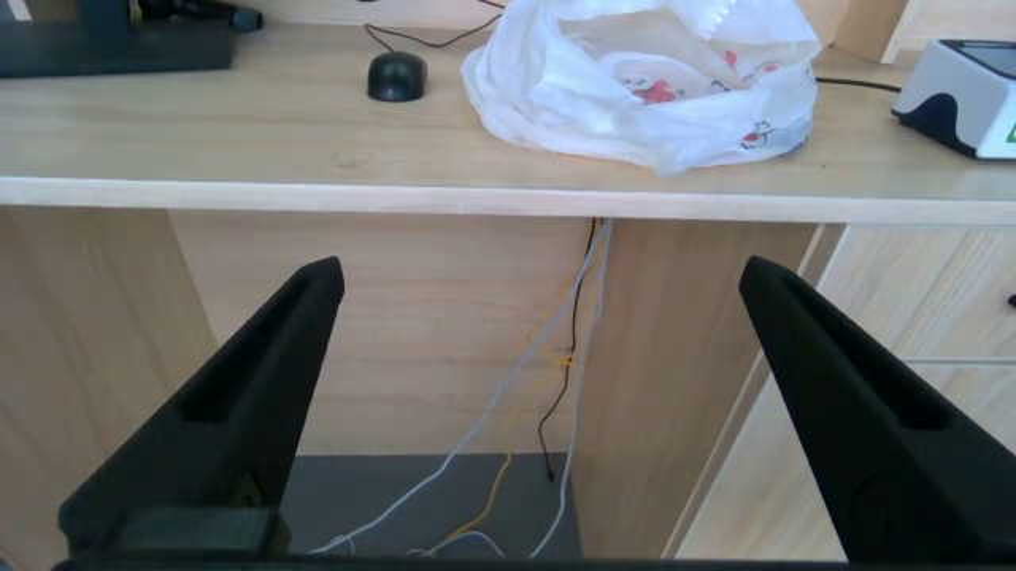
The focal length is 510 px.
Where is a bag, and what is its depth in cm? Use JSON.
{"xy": [661, 84], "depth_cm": 47.6}
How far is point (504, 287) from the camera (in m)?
0.910
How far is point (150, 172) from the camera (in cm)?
31.4
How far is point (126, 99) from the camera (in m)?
0.422
